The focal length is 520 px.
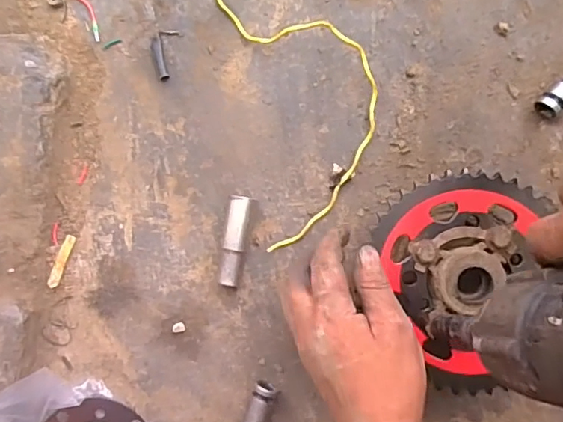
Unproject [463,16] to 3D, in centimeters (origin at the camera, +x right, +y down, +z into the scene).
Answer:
(15.8, -17.1, 45.8)

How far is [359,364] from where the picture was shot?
13.59 inches

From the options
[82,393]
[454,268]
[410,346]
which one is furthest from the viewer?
[82,393]

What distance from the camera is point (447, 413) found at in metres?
0.464

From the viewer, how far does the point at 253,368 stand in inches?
18.05

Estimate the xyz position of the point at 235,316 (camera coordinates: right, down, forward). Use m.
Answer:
(-0.042, 0.092, 0.459)

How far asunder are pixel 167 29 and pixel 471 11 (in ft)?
0.886

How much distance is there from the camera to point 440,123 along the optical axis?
1.509ft

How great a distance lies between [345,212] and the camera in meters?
0.458

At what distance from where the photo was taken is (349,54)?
45.7 centimetres

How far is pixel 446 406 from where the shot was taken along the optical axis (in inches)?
18.34

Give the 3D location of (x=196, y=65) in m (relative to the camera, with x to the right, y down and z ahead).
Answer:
(-0.078, -0.133, 0.461)

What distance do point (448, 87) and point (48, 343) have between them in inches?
16.51

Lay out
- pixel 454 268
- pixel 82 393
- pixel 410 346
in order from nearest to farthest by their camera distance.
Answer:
pixel 410 346
pixel 454 268
pixel 82 393

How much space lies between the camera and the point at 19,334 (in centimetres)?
42.4

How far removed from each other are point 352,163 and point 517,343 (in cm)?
23.6

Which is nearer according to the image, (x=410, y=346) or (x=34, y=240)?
(x=410, y=346)

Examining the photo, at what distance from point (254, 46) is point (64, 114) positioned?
183 millimetres

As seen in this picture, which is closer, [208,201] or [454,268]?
[454,268]

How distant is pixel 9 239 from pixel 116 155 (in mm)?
117

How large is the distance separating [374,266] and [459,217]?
81 millimetres

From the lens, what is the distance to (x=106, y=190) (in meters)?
0.456

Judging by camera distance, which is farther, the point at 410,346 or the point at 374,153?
the point at 374,153
